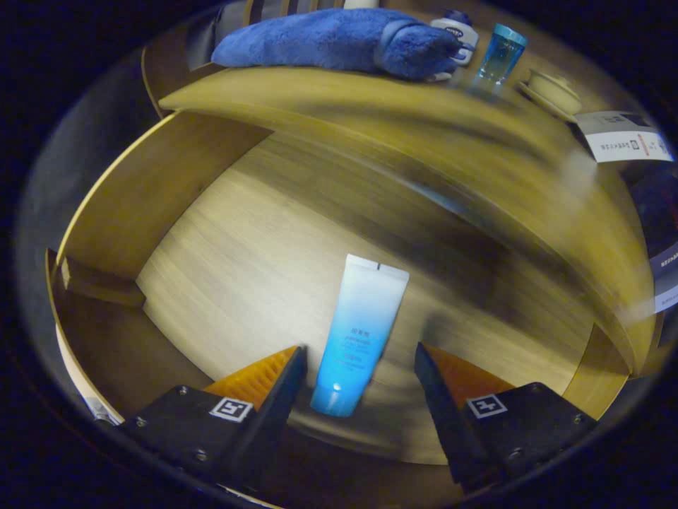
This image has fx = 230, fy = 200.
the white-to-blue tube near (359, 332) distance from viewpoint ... 5.0 inches.
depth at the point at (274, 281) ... 6.1 inches.
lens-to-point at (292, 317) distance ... 5.7 inches.
